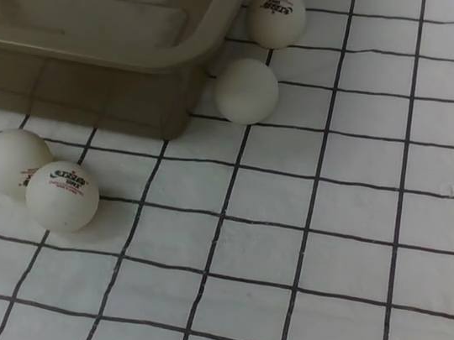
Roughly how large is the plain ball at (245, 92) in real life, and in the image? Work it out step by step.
Real size ≈ 3.9 cm
Edge pixels: (223, 115), (269, 69)
Apparent size = √((269 − 223)² + (115 − 69)²) = 65 px
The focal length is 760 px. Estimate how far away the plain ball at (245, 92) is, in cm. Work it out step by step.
Distance from the camera = focal length × real size / apparent size = 760 × 3.9 / 65 = 45.6 cm
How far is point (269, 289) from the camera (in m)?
0.401
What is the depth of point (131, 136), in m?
0.480
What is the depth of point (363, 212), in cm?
42.9
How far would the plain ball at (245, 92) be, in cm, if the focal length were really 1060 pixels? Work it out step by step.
Distance from the camera = focal length × real size / apparent size = 1060 × 3.9 / 65 = 63.6 cm
